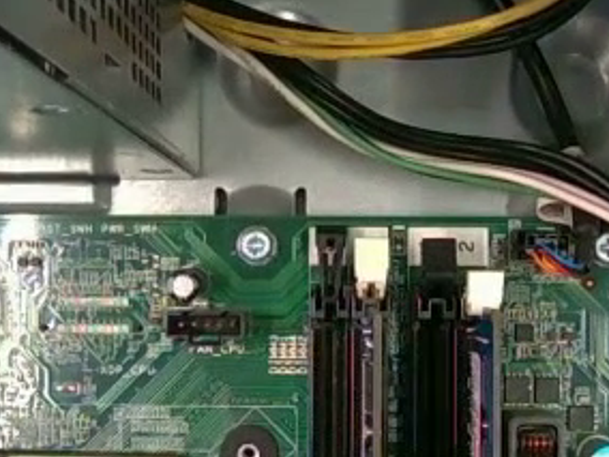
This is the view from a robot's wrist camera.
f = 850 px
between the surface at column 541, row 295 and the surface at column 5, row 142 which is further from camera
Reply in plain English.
The surface at column 541, row 295 is the farther one.

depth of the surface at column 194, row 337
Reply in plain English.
175 mm or so.

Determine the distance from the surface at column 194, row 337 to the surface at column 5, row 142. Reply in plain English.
~56 mm

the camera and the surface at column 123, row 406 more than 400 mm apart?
No.

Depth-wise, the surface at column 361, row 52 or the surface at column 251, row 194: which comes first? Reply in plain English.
The surface at column 361, row 52, by the look of it.

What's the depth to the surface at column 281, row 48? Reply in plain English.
That's 161 mm.

